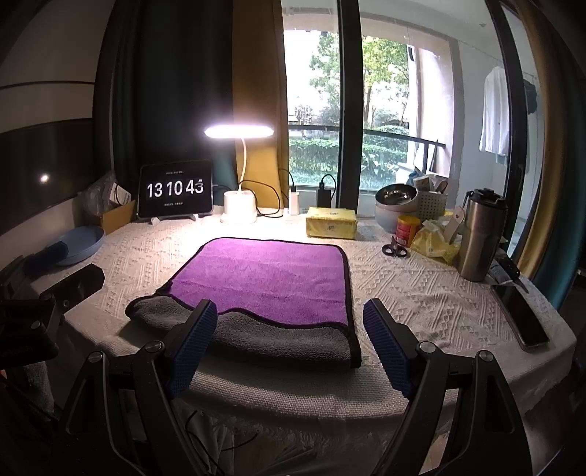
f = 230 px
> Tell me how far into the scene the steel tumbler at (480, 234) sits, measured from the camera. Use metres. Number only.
0.298
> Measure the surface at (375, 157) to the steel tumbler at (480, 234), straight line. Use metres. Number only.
2.378
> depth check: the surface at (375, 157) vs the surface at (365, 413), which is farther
surface at (375, 157)
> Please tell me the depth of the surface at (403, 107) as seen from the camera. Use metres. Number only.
2.305
